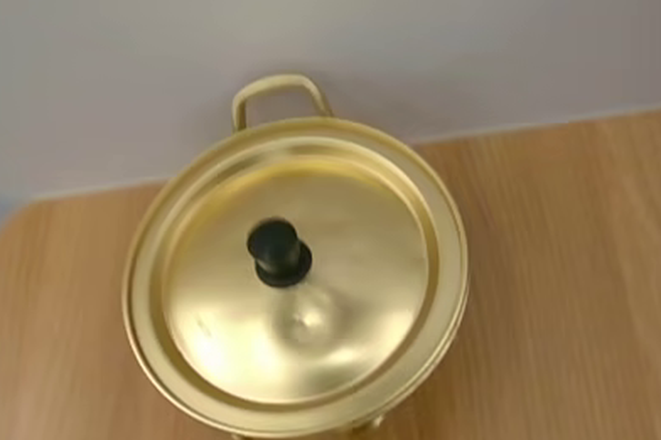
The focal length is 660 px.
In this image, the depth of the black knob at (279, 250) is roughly 0.30 m.
